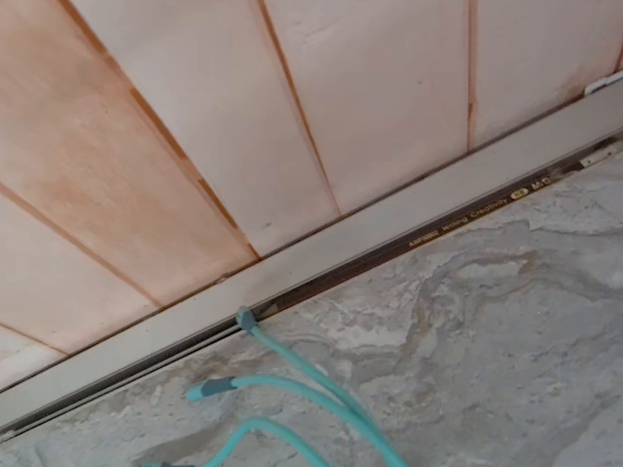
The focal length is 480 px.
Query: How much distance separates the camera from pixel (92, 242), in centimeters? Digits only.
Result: 18.9
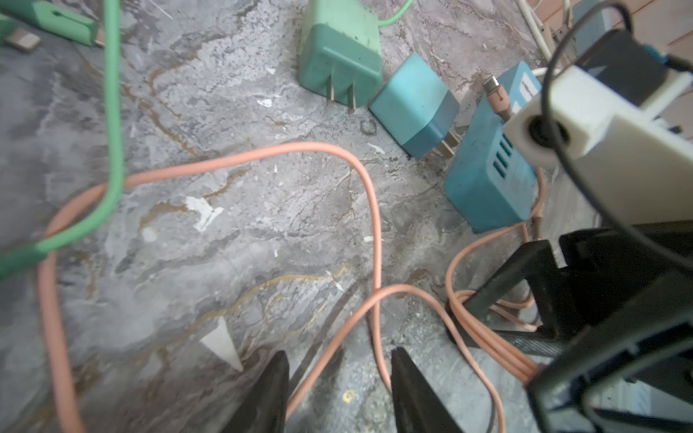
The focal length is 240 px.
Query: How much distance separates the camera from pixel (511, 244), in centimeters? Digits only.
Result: 19.7
